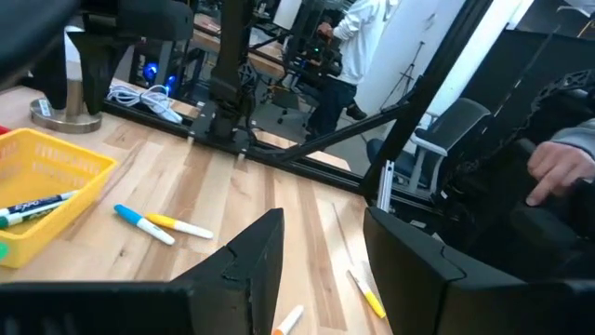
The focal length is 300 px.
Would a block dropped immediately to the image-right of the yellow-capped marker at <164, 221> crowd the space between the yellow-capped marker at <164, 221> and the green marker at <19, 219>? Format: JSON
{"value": "no"}
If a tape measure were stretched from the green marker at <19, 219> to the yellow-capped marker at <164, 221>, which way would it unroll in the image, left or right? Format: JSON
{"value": "right"}
